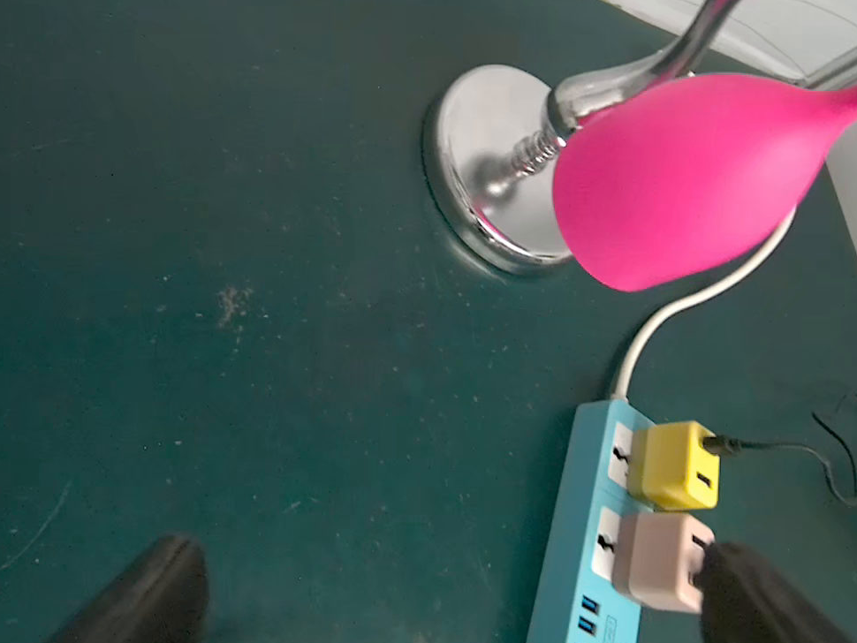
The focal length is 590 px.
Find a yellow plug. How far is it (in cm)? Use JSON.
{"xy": [680, 475], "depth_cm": 33.6}
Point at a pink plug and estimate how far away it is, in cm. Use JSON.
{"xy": [660, 563], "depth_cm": 31.6}
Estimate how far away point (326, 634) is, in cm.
27.1
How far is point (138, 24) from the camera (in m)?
0.317
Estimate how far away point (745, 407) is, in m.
0.487
